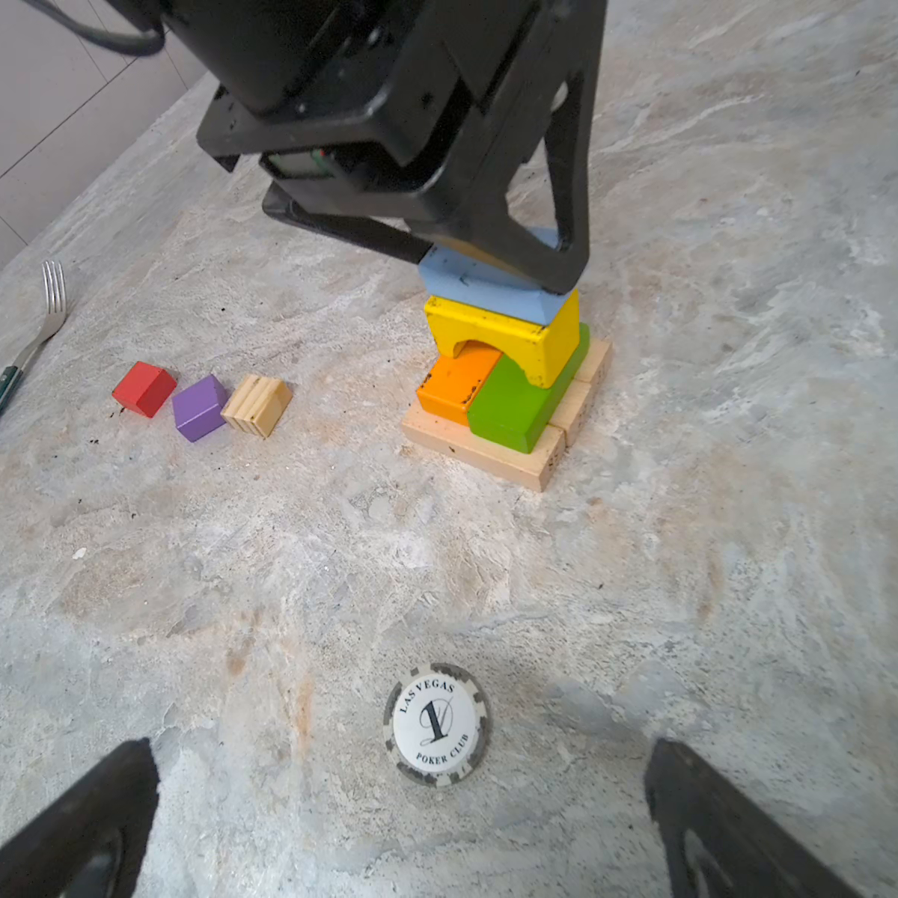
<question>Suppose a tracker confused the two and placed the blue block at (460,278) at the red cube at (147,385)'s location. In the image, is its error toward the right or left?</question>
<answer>left</answer>
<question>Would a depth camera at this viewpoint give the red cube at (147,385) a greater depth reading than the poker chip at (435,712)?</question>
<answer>yes</answer>
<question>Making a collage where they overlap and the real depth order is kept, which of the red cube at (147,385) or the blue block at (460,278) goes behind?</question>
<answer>the red cube</answer>
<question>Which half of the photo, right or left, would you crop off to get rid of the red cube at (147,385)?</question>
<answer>left</answer>
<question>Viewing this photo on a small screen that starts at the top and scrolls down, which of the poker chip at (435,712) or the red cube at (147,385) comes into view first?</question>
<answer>the red cube</answer>
